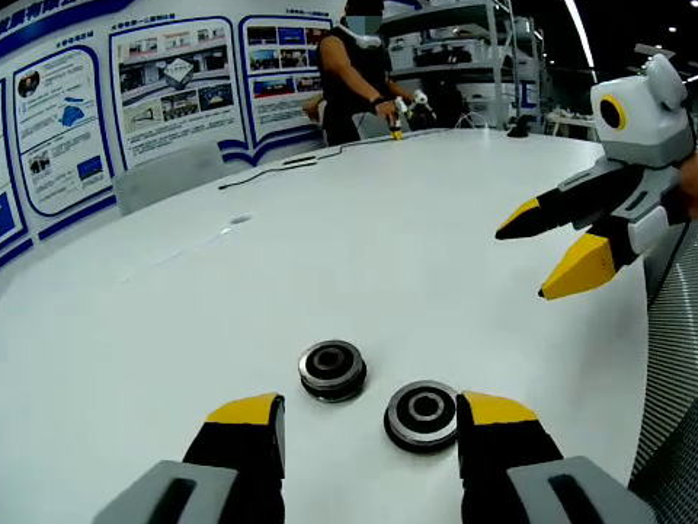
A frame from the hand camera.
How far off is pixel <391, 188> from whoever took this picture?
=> 580 millimeters
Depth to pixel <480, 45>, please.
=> 1839 millimeters
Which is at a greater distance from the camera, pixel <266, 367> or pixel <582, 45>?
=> pixel <582, 45>
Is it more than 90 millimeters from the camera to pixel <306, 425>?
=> yes
